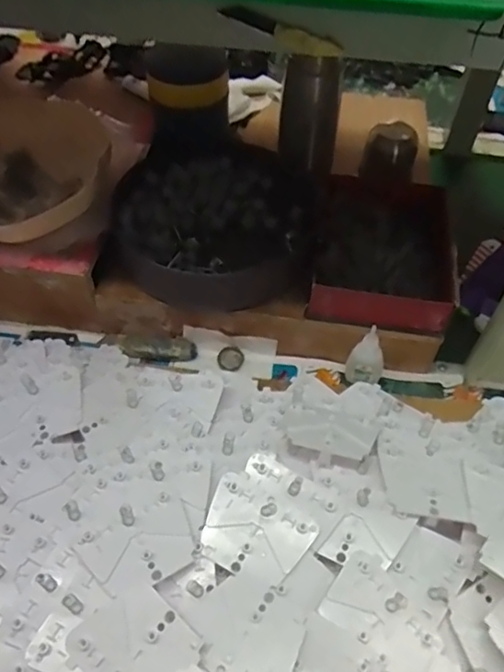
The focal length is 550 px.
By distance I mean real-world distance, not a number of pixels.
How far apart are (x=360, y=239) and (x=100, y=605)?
1.325 ft

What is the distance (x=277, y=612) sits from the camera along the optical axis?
1.238ft

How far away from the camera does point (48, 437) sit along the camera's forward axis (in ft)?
1.53

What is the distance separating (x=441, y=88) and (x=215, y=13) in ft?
2.27

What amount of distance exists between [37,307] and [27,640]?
0.33 meters

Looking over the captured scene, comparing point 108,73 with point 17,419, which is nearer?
point 17,419

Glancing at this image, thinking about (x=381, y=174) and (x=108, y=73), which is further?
(x=108, y=73)

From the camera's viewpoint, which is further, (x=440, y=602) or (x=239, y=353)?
(x=239, y=353)

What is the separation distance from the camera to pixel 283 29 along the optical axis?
353 mm

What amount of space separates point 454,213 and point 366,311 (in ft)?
1.36

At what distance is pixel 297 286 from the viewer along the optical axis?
1.772 feet

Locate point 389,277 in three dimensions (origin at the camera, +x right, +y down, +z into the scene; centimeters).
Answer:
(13.4, -5.7, 54.2)

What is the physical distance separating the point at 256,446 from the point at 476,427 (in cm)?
20.7

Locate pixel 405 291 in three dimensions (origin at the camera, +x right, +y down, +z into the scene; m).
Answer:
(0.151, -0.043, 0.548)

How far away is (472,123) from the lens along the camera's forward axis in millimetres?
791

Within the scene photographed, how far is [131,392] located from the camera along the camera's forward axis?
1.600 ft

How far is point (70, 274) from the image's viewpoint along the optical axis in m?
0.53

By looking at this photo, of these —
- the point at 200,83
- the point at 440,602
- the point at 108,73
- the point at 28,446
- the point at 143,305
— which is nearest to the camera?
the point at 440,602

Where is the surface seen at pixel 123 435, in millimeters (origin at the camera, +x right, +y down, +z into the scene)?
(-110, 85, 469)

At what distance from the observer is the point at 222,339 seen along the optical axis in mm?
578

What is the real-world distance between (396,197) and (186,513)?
401 mm

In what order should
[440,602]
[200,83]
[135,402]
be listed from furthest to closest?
[200,83] > [135,402] > [440,602]

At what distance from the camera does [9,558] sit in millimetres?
395
